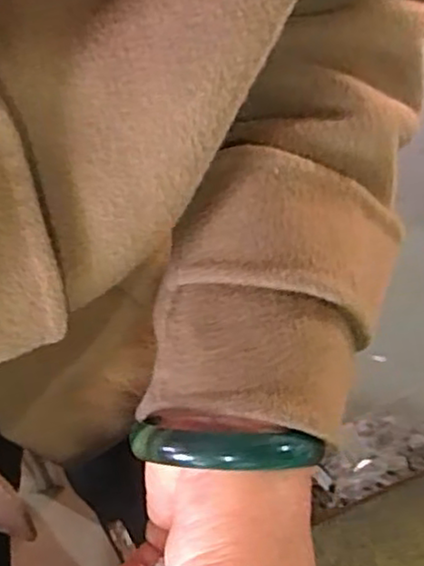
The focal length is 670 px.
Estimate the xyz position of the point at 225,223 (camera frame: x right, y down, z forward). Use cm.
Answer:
(0.4, -2.1, 25.9)

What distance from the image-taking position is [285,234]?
251 mm

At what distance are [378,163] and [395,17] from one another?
5.6cm

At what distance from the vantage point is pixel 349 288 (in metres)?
0.251

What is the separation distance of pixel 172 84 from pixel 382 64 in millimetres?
114

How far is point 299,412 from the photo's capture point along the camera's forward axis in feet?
0.733

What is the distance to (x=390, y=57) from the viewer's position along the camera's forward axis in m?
0.290

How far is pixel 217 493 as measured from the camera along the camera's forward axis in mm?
216

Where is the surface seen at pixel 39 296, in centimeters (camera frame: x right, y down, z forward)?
(-5.9, 0.5, 22.5)

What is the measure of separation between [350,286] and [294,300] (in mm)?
23

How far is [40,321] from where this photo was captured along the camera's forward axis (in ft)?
0.752

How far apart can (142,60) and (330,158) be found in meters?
0.091

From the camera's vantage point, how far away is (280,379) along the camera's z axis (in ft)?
0.748

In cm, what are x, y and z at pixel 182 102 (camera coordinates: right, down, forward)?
(-1.0, -5.2, 21.0)

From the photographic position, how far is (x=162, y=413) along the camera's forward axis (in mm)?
245

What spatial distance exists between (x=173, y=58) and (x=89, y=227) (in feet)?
0.191

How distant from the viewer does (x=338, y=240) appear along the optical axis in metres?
0.258

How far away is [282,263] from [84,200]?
72 mm
